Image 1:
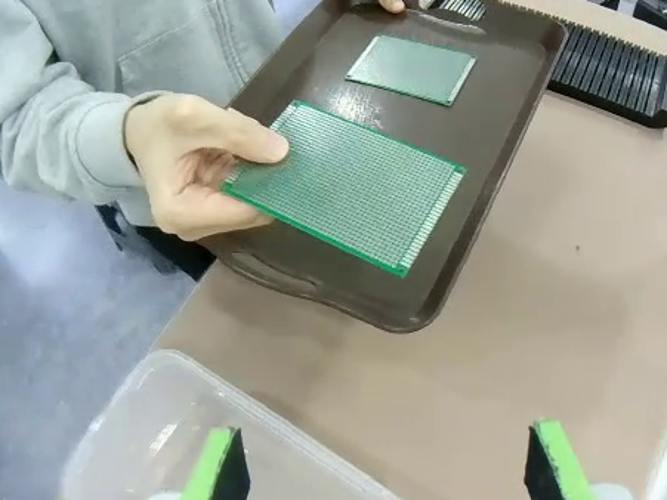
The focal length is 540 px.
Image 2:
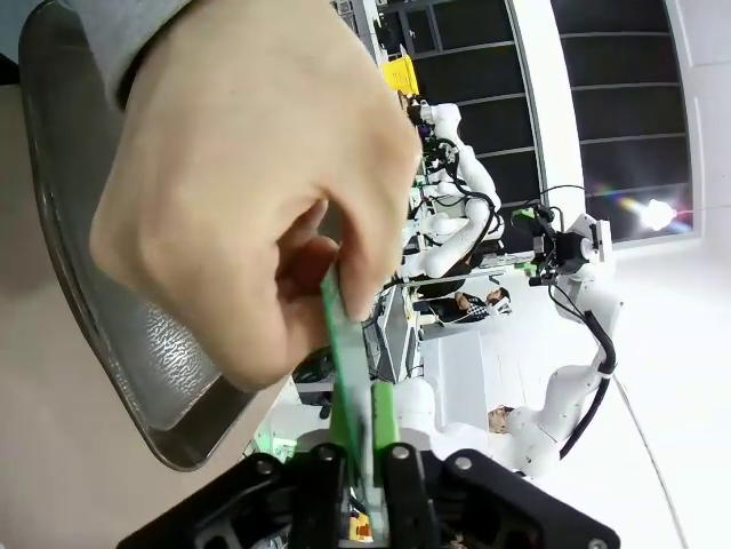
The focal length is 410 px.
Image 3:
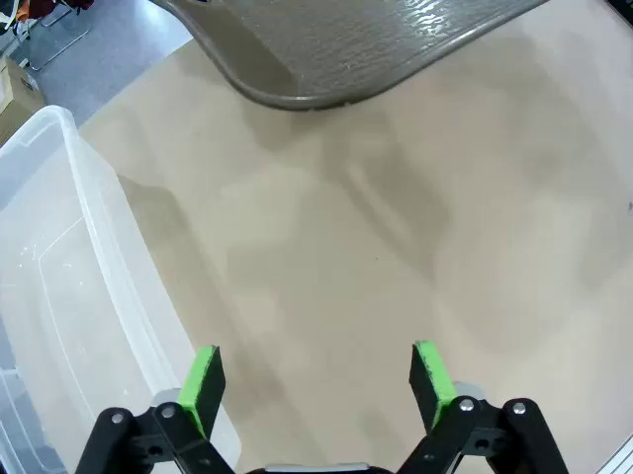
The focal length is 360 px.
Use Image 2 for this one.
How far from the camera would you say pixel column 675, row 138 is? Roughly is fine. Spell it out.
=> four hundred seventy-seven centimetres
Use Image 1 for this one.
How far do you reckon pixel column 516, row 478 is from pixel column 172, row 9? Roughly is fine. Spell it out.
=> sixty-three centimetres
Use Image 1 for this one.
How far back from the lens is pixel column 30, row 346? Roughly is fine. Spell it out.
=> one hundred sixty-nine centimetres
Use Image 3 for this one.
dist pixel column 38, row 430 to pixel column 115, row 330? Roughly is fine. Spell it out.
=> nineteen centimetres
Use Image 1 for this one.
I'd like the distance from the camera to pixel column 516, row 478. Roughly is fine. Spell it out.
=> fifty centimetres
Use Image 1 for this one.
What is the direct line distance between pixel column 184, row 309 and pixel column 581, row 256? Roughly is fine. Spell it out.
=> fifty-one centimetres
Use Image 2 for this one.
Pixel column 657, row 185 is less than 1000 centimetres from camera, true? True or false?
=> true
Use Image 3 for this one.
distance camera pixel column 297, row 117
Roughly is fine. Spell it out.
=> twenty-nine centimetres
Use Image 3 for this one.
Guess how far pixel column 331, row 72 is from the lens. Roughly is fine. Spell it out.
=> twenty-nine centimetres
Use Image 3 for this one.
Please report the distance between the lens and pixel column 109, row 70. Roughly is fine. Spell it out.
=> one hundred forty-six centimetres
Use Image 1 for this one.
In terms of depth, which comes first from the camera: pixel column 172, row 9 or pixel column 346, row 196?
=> pixel column 346, row 196
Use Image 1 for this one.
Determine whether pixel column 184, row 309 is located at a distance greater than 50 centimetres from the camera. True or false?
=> true
